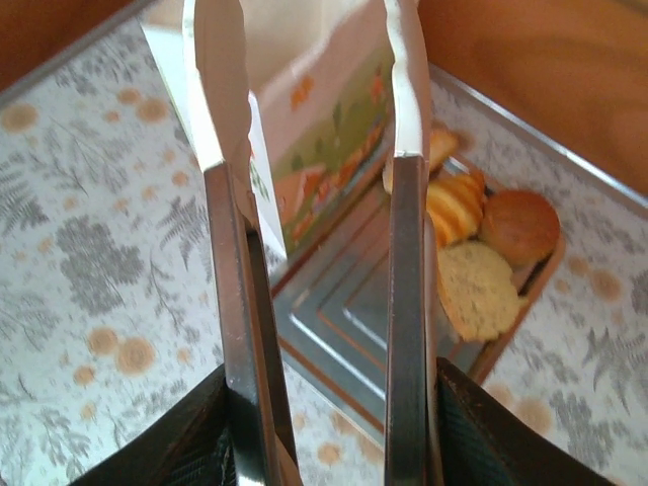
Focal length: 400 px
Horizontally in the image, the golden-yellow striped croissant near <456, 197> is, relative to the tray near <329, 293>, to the right.
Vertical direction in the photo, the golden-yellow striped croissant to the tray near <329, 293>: down.
